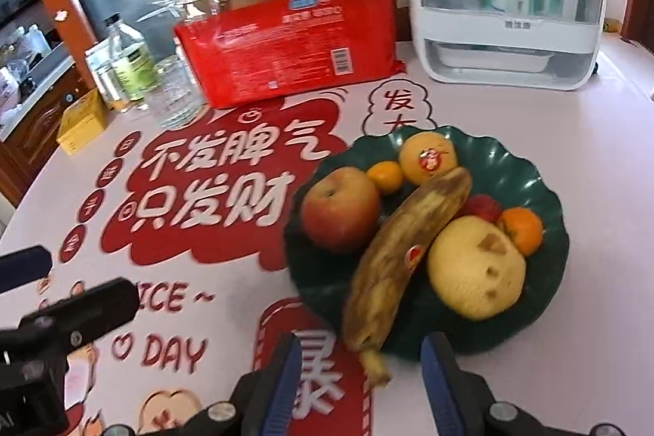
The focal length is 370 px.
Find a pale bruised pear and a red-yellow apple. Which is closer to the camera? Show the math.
Pale bruised pear: pixel (477, 268), depth ≈ 22.3 cm
Red-yellow apple: pixel (340, 208), depth ≈ 27.3 cm
Depths: 22.3 < 27.3
Closer to the camera: pale bruised pear
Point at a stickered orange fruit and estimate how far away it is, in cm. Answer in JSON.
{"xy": [427, 159], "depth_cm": 30.4}
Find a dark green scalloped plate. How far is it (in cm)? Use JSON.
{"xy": [530, 177], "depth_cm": 30.6}
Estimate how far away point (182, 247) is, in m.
0.35
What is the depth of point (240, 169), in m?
0.41
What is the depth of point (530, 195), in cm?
29.9
